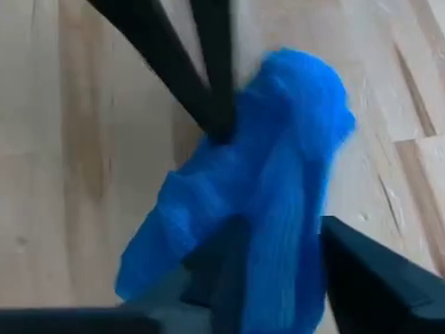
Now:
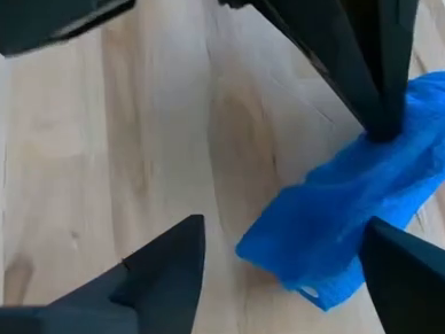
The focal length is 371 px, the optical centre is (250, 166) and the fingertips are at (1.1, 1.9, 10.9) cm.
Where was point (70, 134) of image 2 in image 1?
[20, 130]
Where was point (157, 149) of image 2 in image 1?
[116, 150]
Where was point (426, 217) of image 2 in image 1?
[403, 220]
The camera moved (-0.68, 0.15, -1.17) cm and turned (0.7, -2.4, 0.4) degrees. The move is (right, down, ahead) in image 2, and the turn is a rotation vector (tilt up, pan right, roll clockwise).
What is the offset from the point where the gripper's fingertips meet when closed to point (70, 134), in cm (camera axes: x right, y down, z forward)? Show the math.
In image 1: (20, 130)
Lens distortion: small
Without the rotation = (20, 130) rotated by (-0.7, 2.4, -0.4) degrees = (41, 137)
Parallax in x = 41 - 70 = -29 px
Pixels from centre = 41 - 250 = -209 px
Depth = (focal length * move right - pixels from centre * move ahead) / parallax = (371 * (-0.68) - (-209) * (-1.17)) / (-29) = (-252.28 - 244.53) / (-29) = -496.81 / (-29) = 17.1 cm
Right of the camera = (x - centre x) * depth / focal length = (70 - 250) * 17.1 / 371 = -8.3 cm
Down from the camera = (y - centre y) * depth / focal length = (134 - 166) * 17.1 / 371 = -1.5 cm
Offset = (right, down, depth) - fingertips = (-8.3, -1.5, 17.1) - (1.1, 1.9, 10.9) = (-9.4, -3.4, 6.2) cm
Between the fingers? no
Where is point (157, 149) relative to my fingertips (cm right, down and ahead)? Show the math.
In image 1: (116, 150)
Lens distortion: small
Without the rotation = (116, 150) rotated by (-0.7, 2.4, -0.4) degrees = (133, 156)
Parallax in x = 133 - 157 = -24 px
Pixels from centre = 133 - 250 = -117 px
Depth = (focal length * move right - pixels from centre * move ahead) / parallax = (371 * (-0.68) - (-117) * (-1.17)) / (-24) = (-252.28 - 136.89) / (-24) = -389.17 / (-24) = 16.2 cm
Right of the camera = (x - centre x) * depth / focal length = (157 - 250) * 16.2 / 371 = -4.1 cm
Down from the camera = (y - centre y) * depth / focal length = (149 - 166) * 16.2 / 371 = -0.7 cm
Offset = (right, down, depth) - fingertips = (-4.1, -0.7, 16.2) - (1.1, 1.9, 10.9) = (-5.2, -2.6, 5.3) cm
Between the fingers? no
